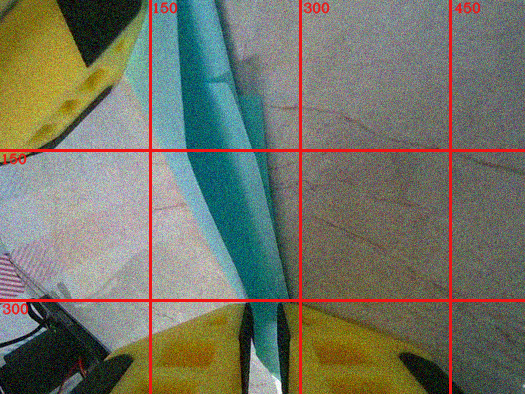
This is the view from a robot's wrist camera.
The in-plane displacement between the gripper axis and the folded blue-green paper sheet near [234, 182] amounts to 8 millimeters left and 40 millimeters up.
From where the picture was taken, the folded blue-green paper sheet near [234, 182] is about 82 millimeters away.
